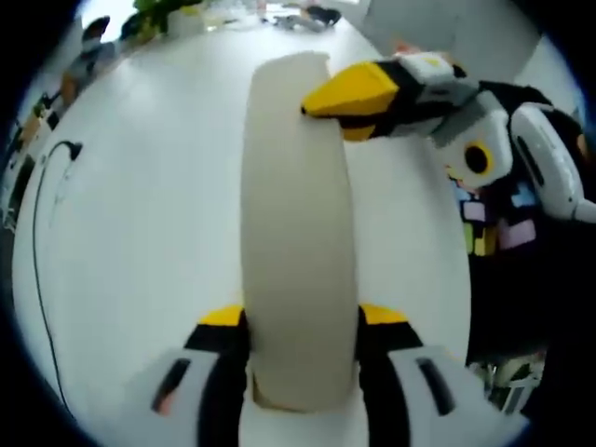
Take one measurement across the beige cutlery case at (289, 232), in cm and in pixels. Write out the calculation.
Real size ≈ 5.4 cm
Edge pixels: (241, 235), (354, 229)
Size in the image = √((354 − 241)² + (235 − 229)²) = 113 px
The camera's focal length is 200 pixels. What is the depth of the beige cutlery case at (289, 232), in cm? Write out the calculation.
Depth = focal length × real size / size in the image = 200 × 5.4 / 113 = 9.6 cm
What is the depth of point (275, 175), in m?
0.09
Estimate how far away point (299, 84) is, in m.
0.09
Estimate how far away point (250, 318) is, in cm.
8.7
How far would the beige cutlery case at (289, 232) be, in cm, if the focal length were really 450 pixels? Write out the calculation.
Depth = focal length × real size / size in the image = 450 × 5.4 / 113 = 21.5 cm
